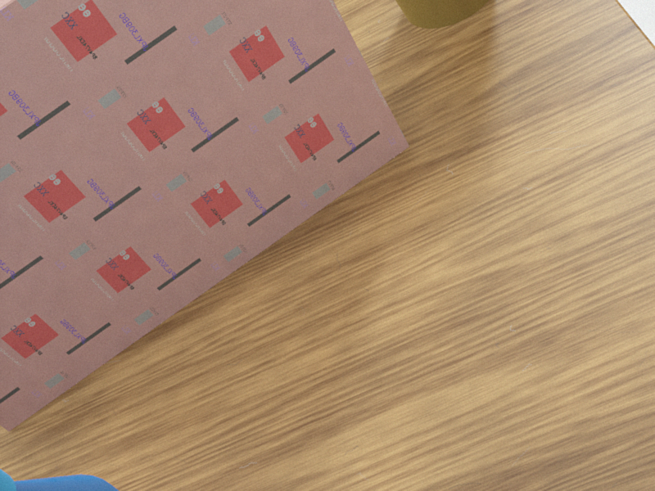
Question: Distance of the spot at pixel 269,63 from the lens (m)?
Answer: ~0.486 meters.

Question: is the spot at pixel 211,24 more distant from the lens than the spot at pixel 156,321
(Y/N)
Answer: N.

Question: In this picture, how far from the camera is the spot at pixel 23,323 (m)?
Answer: ~0.510 meters.

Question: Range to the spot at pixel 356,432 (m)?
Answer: ~0.446 meters.

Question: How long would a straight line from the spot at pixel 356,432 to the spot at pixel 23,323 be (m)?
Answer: ~0.193 meters.

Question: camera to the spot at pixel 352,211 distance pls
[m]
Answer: ~0.542 meters.

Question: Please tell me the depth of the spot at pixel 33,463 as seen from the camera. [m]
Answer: ~0.523 meters.

